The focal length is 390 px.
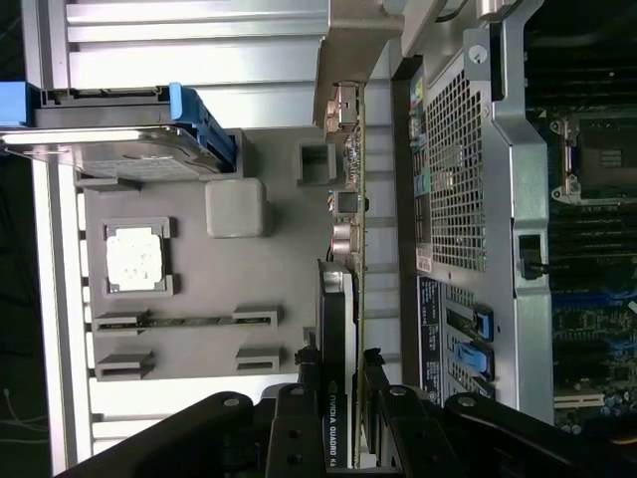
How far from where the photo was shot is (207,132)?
21.3cm

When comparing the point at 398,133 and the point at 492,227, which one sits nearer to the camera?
the point at 492,227

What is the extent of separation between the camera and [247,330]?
0.33 meters

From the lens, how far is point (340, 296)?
0.14 meters

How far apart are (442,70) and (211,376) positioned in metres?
0.30

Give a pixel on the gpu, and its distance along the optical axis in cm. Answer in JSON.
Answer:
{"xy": [339, 300], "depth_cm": 14.0}

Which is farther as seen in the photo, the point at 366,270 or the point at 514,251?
the point at 366,270

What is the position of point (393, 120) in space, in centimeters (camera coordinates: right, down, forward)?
(6.2, -10.0, 31.9)

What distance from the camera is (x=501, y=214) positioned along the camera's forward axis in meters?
0.18

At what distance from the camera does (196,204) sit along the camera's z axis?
1.083ft

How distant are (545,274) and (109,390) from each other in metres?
0.35

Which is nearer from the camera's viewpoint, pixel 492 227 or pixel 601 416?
pixel 492 227

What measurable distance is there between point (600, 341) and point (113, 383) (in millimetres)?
421

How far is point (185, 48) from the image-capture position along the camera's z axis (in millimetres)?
333

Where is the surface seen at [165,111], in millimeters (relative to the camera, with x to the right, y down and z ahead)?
(-70, -61, 180)

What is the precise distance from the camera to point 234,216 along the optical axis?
0.19 m

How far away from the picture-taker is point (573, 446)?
8.2 centimetres

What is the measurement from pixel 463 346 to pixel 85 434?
33.2cm
